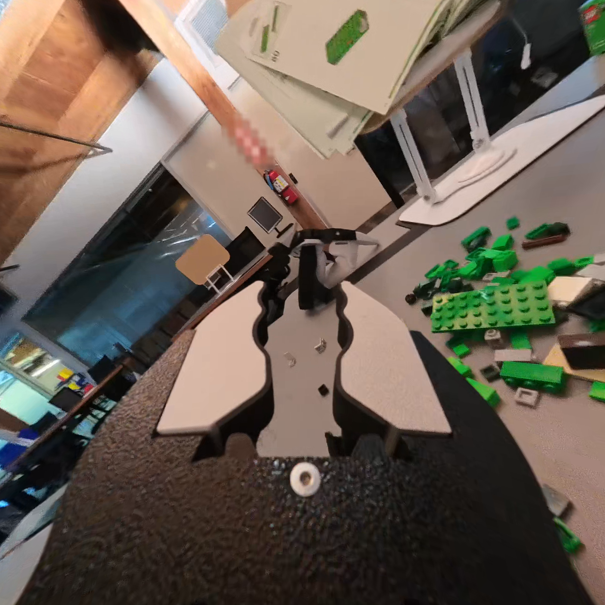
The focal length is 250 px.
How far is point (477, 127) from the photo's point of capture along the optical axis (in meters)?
0.402

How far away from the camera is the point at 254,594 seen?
0.037m

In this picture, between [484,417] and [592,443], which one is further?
[592,443]

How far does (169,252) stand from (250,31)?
14.049 ft

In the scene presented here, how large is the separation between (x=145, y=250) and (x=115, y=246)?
439 millimetres

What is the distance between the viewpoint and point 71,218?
365.9cm

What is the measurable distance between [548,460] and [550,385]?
34 millimetres

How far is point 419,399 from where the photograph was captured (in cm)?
6.9

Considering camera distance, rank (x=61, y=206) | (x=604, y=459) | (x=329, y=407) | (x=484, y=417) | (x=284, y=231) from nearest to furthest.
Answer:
1. (x=484, y=417)
2. (x=604, y=459)
3. (x=329, y=407)
4. (x=284, y=231)
5. (x=61, y=206)

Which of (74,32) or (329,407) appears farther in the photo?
(74,32)

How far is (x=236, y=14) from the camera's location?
280 mm

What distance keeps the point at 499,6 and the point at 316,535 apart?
53.8 cm

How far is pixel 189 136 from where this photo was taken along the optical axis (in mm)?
3298

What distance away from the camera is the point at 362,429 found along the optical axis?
7.0 cm

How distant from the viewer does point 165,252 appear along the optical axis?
13.144 feet

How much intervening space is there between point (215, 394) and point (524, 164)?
1.364ft

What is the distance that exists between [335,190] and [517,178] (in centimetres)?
360.2

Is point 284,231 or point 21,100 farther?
point 21,100

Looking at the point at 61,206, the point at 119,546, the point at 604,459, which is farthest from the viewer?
the point at 61,206

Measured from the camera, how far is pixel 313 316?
40.1 cm

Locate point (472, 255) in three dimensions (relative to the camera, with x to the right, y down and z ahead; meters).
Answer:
(0.160, -0.044, 0.241)

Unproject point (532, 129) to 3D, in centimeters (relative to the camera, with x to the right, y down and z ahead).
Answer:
(32.6, -24.5, 36.0)

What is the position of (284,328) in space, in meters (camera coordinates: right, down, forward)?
(-0.033, 0.046, 0.454)
